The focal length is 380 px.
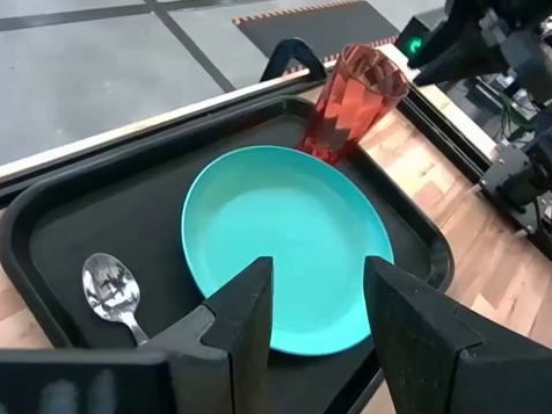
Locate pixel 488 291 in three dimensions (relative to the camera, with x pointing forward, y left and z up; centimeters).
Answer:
(53.7, -31.3, -12.4)

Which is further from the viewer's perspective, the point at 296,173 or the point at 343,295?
the point at 296,173

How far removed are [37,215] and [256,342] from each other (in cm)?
34.8

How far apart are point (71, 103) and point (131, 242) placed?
1.320 meters

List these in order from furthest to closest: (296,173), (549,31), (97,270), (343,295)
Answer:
(549,31)
(296,173)
(343,295)
(97,270)

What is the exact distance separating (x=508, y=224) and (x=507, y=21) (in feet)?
1.482

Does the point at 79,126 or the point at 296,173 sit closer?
the point at 296,173

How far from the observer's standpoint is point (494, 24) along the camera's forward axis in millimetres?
296

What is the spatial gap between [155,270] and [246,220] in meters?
0.116

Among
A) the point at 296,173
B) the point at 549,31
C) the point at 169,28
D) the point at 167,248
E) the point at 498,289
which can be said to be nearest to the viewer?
the point at 167,248

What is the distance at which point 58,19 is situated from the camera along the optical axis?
5.490 feet

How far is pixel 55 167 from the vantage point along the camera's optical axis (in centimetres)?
37.5

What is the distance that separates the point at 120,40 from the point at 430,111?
1551 millimetres

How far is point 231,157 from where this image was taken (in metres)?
0.440

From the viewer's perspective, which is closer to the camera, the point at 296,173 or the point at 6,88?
the point at 296,173

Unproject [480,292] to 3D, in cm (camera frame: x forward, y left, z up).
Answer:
(52.9, -29.6, -12.4)

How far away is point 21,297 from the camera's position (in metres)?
0.299

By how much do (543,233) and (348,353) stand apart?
1.522ft

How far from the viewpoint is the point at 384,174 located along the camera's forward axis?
0.553 meters

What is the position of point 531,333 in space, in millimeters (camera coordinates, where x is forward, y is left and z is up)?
(524, -370, -183)

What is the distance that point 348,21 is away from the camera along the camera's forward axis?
272.8cm

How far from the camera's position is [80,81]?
152.3cm

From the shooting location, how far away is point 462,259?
0.555m
